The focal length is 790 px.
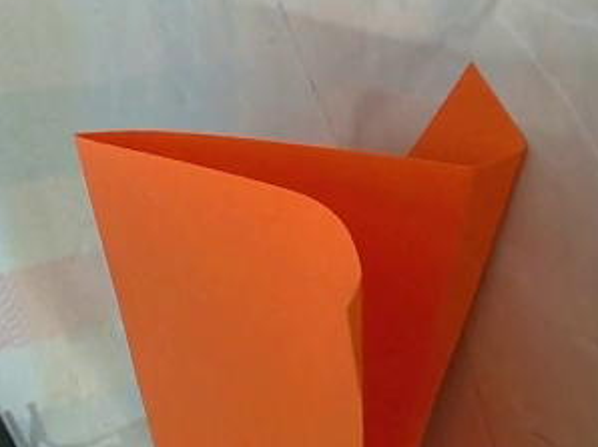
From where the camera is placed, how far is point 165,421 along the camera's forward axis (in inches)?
5.73

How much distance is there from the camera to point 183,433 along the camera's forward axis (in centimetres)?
14.3

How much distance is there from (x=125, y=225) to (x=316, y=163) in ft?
0.146

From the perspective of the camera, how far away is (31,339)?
390mm

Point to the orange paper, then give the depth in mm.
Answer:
[251, 333], 114 mm

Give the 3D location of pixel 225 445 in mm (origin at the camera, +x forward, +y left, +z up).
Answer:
(134, 12, -38)

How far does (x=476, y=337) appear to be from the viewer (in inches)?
4.05

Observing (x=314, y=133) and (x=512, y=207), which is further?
(x=314, y=133)

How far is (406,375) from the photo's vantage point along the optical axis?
9.9cm

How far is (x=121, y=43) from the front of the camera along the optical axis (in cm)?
19.1

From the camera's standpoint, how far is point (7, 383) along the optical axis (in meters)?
0.509

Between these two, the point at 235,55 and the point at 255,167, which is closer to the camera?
the point at 255,167

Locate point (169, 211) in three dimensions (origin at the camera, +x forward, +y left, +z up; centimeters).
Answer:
(11.7, 1.9, 0.2)

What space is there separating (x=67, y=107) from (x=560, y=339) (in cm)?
18.9

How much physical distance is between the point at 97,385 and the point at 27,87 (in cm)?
11.1

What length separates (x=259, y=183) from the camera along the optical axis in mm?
100

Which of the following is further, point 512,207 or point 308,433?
point 308,433

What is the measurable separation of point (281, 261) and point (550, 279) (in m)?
0.034
